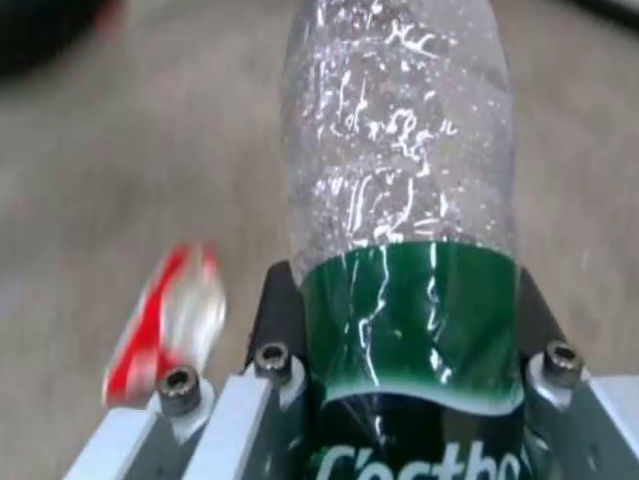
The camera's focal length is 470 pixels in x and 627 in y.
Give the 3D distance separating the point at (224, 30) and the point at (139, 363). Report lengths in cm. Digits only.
61.5
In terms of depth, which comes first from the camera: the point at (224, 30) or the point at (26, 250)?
point at (26, 250)
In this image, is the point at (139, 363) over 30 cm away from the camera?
yes
